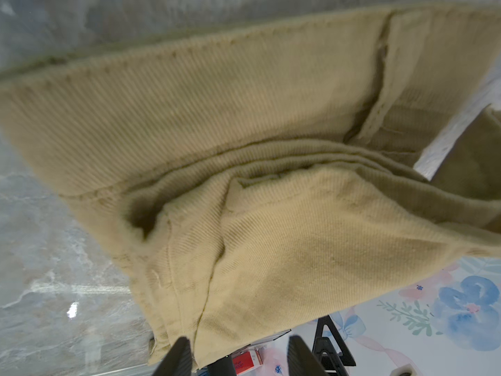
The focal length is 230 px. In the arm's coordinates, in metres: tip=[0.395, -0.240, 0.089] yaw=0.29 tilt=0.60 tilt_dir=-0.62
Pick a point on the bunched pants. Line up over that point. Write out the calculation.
Bunched pants: pixel (235, 216)
Going straight down, the gripper lands at: (191, 209)
Gap right in the picture ~ 0.016 m
Gap up in the picture ~ 0.020 m (measured parallel to the ground, though from here the point appears below the landing spot)
Picture right, in the arm's axes = (cos(yaw), sin(yaw)) = (cos(0.29), sin(0.29)) = (0.958, 0.286)
Picture up, in the arm's axes = (-sin(yaw), cos(yaw)) = (-0.286, 0.958)
Move = gap right * picture right + gap up * picture up = 0.016 * (0.958, 0.286) + 0.020 * (-0.286, 0.958) = (0.010, 0.024) m
Goal = tip + move = (0.395, -0.240) + (0.010, 0.024) = (0.405, -0.216) m
Distance to move = sqrt(0.010**2 + 0.024**2) = 0.026 m
Lined up before the move (within 0.02 m)? 0.026 >= 0.02, so no
